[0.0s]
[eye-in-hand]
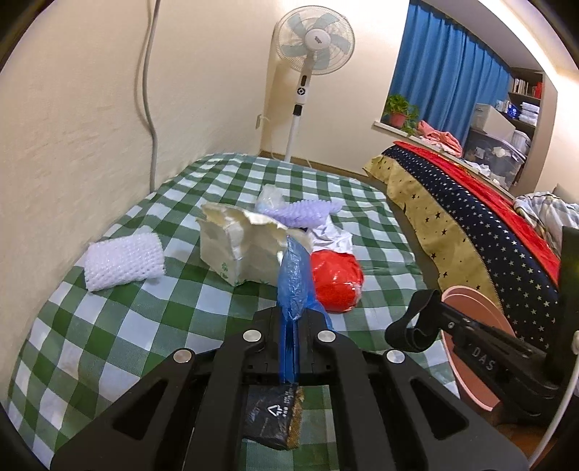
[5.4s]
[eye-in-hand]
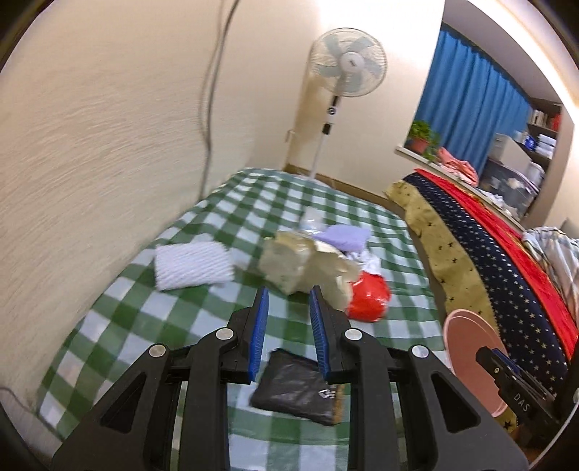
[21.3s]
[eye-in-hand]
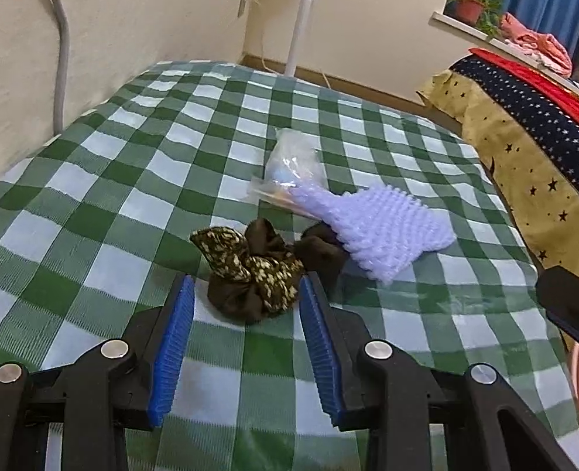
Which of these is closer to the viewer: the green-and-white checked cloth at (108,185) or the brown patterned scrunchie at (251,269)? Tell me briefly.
Should be the brown patterned scrunchie.

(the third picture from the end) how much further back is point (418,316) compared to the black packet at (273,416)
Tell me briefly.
By about 3.4 centimeters.

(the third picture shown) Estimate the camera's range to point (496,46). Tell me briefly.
Close to 127.4 centimeters.

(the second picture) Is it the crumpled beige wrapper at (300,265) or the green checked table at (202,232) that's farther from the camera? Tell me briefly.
It's the green checked table.

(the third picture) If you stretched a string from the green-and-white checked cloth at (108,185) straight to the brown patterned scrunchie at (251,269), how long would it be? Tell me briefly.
About 12.4 centimeters apart.

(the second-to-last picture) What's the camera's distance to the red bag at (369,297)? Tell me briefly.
Depth: 27.4 centimeters.

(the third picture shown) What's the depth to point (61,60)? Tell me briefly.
Looks like 24.1 centimeters.

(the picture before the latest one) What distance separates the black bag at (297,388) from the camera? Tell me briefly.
I'd say 17.6 centimeters.

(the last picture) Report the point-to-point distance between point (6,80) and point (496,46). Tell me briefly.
174.5 centimeters or so.

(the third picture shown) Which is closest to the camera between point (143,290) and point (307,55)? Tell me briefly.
Point (143,290) is nearer the lens.

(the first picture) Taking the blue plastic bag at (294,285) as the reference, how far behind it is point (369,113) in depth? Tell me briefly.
It's 120.7 centimeters farther away.

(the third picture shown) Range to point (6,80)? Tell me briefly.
Somewhere near 18.3 centimeters.

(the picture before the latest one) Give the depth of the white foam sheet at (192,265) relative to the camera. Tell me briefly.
I'd estimate 22.8 centimeters.

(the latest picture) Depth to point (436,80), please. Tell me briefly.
I'd say 103.4 centimeters.

